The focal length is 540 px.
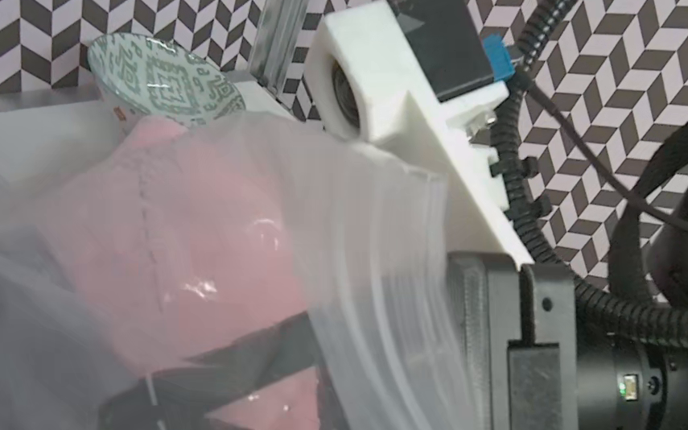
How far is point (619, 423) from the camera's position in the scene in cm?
15.2

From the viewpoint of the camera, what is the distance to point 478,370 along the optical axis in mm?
124

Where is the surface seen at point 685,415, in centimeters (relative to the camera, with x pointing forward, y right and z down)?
(15.7, 11.3, 6.1)

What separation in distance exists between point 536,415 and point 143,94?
19.99 inches

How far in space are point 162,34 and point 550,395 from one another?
0.589 meters

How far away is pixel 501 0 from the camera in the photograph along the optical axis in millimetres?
610

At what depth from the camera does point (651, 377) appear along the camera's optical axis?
6.11 inches

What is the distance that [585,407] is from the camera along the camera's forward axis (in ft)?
0.488

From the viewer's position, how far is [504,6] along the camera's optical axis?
0.609 m

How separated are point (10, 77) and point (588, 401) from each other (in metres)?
0.531

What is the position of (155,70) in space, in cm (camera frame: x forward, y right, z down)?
(56.1, -16.6, -11.6)

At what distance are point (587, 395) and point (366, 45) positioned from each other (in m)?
0.115

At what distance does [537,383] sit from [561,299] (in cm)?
2.2

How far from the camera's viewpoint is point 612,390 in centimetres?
15.1

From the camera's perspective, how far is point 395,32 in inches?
6.60

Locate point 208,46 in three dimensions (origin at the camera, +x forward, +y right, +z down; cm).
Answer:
(69.0, -14.5, -16.9)

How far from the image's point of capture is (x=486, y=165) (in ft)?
0.541
